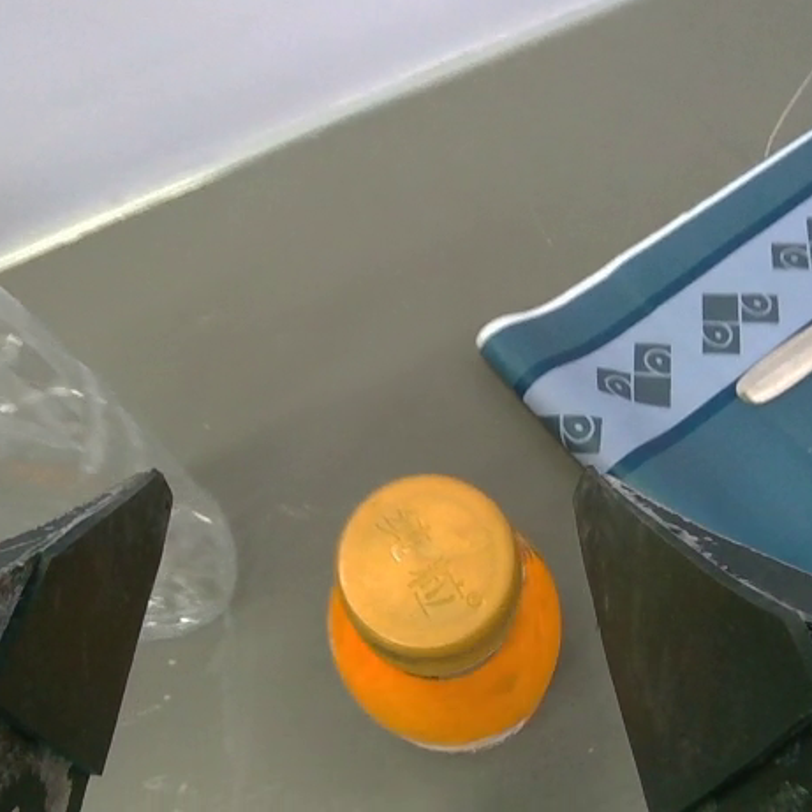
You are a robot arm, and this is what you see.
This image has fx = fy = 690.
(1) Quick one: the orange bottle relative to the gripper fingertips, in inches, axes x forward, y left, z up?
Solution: [-0.4, -0.6, -0.9]
